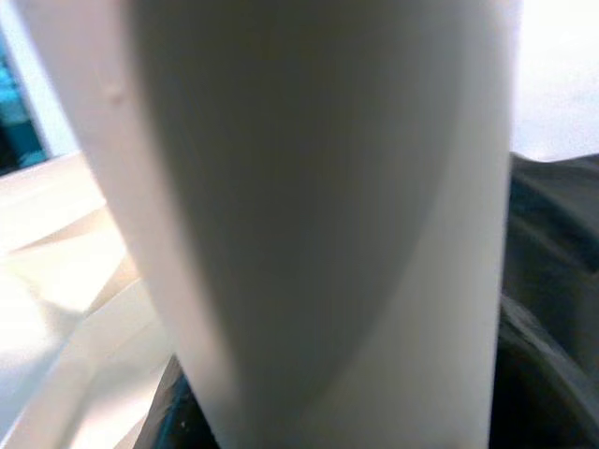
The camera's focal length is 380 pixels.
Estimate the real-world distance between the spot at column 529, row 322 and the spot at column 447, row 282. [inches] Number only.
1.0
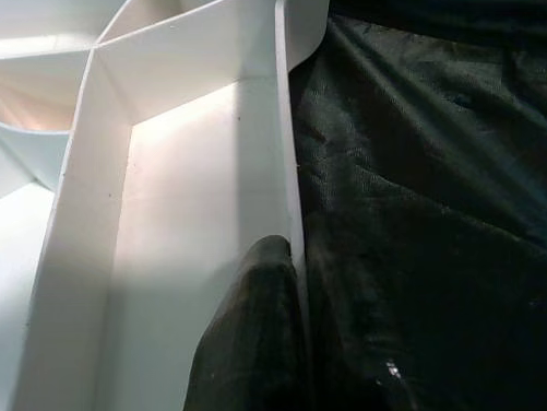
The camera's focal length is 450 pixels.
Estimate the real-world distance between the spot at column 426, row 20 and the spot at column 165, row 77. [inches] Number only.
4.3
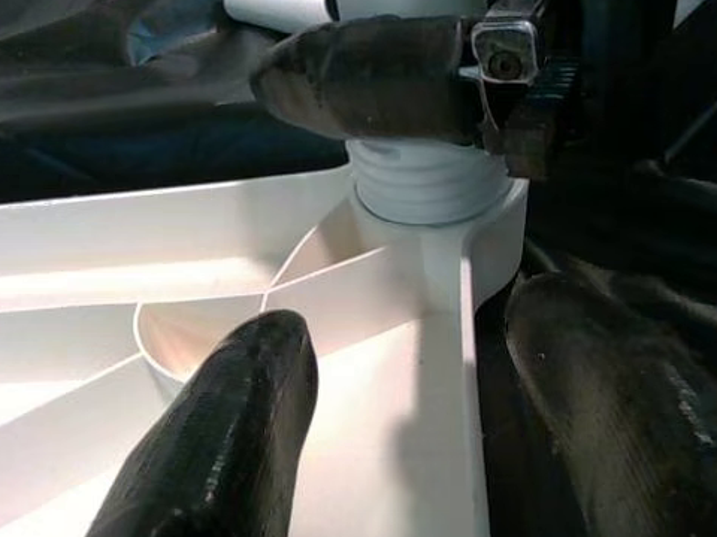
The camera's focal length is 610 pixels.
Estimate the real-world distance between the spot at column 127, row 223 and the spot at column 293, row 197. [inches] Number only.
2.5
